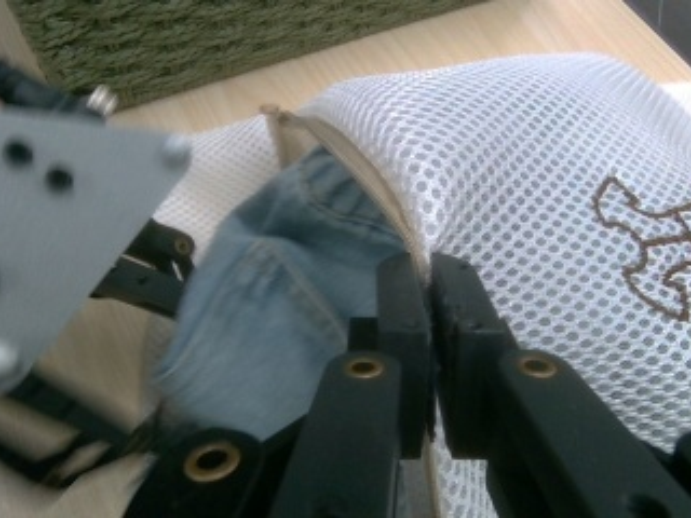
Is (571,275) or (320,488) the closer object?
(320,488)

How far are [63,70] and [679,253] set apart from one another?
0.281 meters

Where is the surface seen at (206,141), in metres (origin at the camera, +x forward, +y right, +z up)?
(0.259, -0.075, 0.064)

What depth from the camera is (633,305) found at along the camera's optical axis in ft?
0.425

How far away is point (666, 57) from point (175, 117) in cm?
37.6

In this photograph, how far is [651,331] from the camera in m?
0.126

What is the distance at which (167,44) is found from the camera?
0.818 feet

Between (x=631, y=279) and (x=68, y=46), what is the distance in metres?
0.260

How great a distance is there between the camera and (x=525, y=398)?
0.061 metres

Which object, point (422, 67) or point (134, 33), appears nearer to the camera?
point (134, 33)

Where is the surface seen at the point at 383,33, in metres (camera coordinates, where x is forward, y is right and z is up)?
(0.321, 0.026, 0.156)

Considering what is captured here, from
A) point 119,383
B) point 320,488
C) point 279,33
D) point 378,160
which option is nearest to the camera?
point 320,488

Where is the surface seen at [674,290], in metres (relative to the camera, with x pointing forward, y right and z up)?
(0.138, 0.102, -0.010)

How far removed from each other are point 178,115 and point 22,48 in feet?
0.313

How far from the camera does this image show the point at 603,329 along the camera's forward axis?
4.88 inches

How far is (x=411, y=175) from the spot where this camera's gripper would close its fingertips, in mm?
29

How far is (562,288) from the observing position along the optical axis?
127 mm

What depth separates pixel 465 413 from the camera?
76mm

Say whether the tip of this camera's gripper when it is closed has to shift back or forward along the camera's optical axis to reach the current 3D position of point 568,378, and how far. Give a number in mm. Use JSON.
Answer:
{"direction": "back", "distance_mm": 47}

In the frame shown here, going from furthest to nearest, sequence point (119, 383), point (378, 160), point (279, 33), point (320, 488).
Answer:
point (279, 33), point (119, 383), point (378, 160), point (320, 488)

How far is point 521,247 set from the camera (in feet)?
0.430

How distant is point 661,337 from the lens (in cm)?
12.6

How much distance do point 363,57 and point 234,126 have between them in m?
0.105

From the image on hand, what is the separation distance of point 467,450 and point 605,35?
40.0cm

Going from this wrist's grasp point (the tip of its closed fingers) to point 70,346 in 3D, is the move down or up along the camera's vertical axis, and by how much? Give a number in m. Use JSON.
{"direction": "down", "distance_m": 0.032}

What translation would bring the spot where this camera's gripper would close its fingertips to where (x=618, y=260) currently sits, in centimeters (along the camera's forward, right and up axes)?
(2.7, 6.7, 0.6)

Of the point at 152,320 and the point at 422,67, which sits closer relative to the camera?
the point at 152,320
